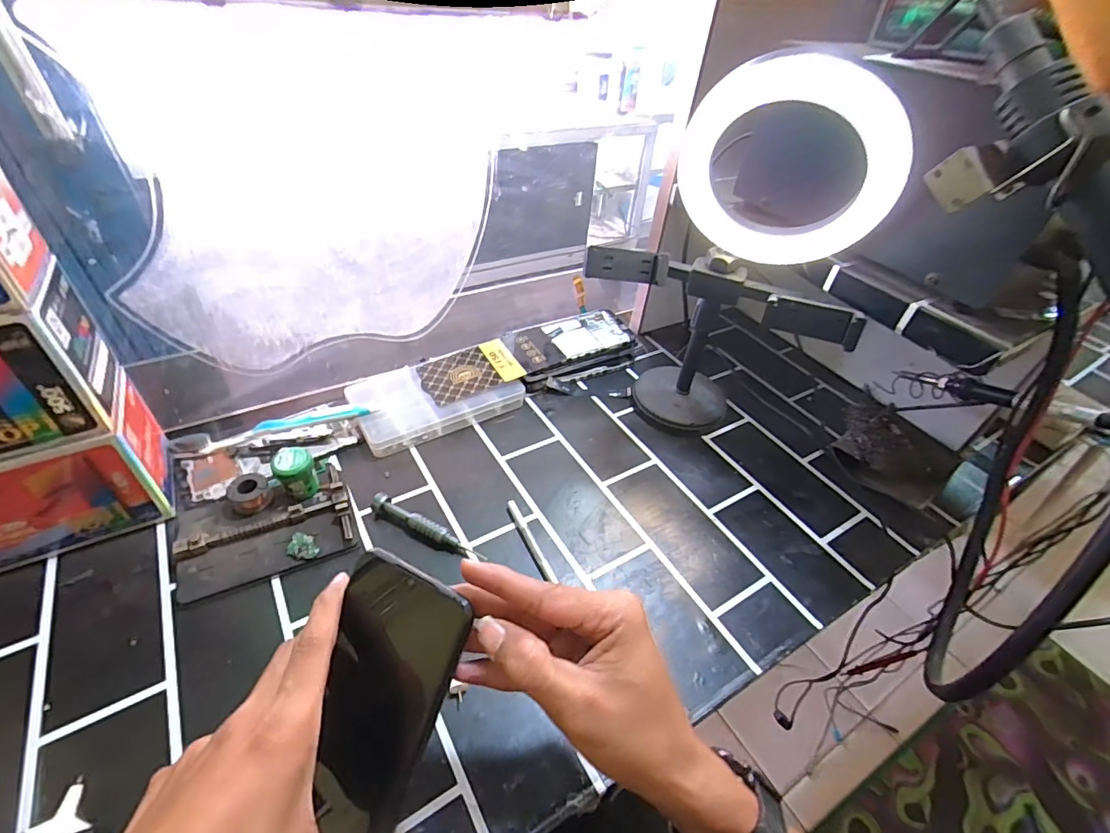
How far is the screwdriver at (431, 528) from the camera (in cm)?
42.5
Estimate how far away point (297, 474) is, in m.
0.416
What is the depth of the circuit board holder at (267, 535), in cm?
41.2
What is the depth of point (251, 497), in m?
0.411
